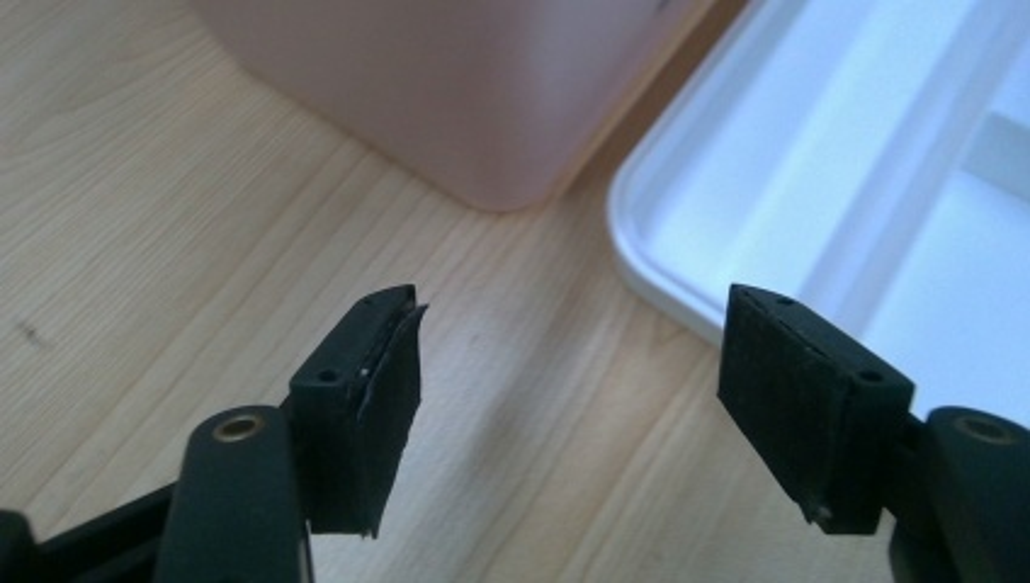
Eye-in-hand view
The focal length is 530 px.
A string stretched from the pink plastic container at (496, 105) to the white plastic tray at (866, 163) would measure 140 mm.
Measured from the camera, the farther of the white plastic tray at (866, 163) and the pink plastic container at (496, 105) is the white plastic tray.
